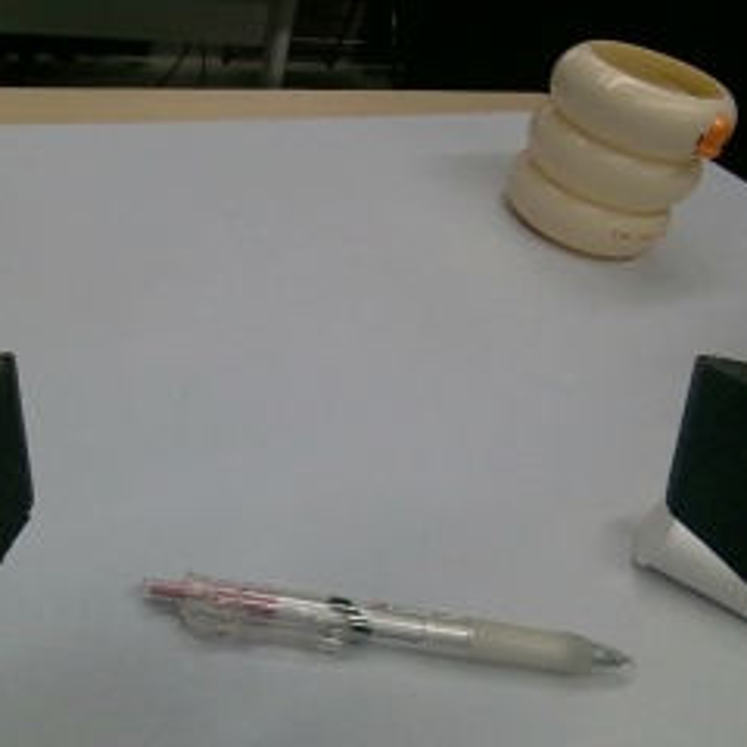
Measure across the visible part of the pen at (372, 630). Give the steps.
True size: about 14.6 cm
Edges: (149, 596), (619, 669)
Size in the image = sqrt((619 - 149)^2 + (669 - 596)^2) = 476 px
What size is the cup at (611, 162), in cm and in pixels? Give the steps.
True size: about 12.8 cm
Edges: (569, 248), (665, 55)
Size in the image = sqrt((665 - 569)^2 + (248 - 55)^2) = 216 px
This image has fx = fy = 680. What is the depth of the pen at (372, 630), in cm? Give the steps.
Distance = focal length * true size / size in the image = 680 * 14.6 / 476 = 20.9 cm
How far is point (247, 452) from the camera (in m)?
0.244
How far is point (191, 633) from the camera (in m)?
0.191
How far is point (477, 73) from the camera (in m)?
1.309
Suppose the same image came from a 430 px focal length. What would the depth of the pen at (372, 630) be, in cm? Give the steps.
Distance = focal length * true size / size in the image = 430 * 14.6 / 476 = 13.2 cm
